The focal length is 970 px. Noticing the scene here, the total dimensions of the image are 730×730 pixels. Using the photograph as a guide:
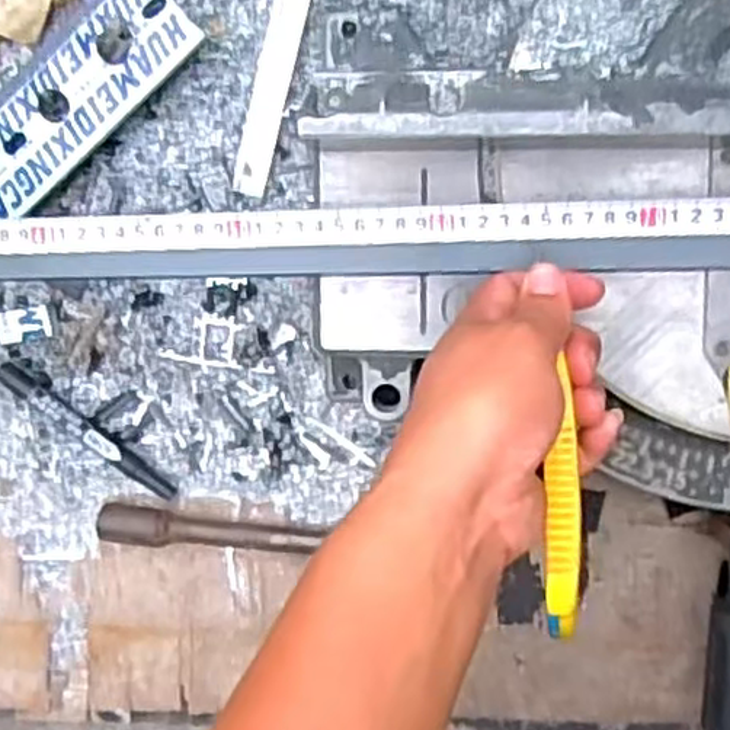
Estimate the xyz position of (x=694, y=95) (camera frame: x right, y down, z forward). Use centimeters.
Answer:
(14.6, -11.9, 42.1)

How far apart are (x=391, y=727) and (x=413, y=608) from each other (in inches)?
1.56

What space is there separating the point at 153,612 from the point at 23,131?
303 mm

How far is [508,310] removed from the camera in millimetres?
430

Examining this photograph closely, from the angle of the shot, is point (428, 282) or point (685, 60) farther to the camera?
point (428, 282)

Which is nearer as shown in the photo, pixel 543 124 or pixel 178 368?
pixel 543 124

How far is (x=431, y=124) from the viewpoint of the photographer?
0.426 meters

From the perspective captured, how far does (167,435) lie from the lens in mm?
606

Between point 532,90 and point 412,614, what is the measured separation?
24.8 centimetres

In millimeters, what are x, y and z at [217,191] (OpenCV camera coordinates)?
(-89, -106, 588)

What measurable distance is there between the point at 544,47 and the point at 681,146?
0.273ft

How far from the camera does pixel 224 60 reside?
574 mm

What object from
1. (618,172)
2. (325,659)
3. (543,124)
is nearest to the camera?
(325,659)

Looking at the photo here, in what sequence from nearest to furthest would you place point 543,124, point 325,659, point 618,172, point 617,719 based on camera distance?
point 325,659
point 543,124
point 618,172
point 617,719

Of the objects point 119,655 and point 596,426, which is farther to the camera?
point 119,655

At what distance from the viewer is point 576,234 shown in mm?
457

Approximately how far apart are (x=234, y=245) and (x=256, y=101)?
0.137 meters

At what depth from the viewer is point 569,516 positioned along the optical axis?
1.381 ft

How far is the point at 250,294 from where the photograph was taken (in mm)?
585

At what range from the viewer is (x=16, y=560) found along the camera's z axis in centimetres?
62.4

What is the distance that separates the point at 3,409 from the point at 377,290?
0.876 ft

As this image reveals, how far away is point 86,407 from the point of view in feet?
1.987

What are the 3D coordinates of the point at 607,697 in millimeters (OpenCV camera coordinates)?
(145, 199, 583)
